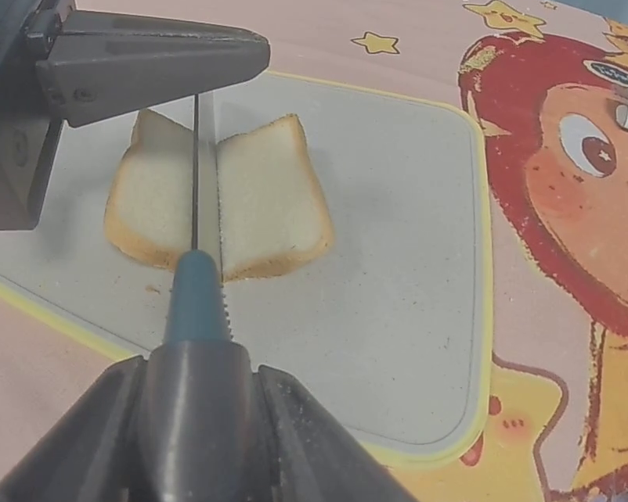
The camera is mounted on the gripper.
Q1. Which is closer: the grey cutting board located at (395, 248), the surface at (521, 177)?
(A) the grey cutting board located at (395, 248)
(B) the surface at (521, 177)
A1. A

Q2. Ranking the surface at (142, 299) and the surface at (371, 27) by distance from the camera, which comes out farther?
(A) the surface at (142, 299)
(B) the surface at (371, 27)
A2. B

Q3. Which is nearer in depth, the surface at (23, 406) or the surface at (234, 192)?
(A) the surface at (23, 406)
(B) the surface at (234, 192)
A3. A

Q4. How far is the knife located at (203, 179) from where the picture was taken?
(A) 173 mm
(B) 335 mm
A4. A

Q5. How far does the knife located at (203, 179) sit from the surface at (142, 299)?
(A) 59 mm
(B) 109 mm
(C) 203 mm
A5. A

